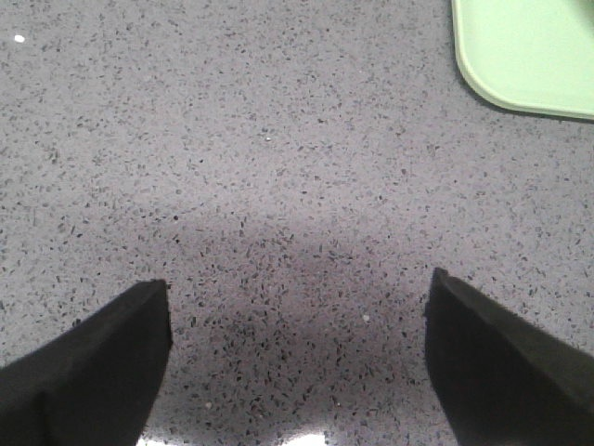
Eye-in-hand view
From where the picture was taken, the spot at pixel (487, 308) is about 9.0 cm away.
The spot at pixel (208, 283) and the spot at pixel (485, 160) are 16.6 cm apart.
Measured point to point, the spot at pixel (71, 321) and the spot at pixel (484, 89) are 24.2 cm apart.
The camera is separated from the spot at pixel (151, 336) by 9.9 cm.
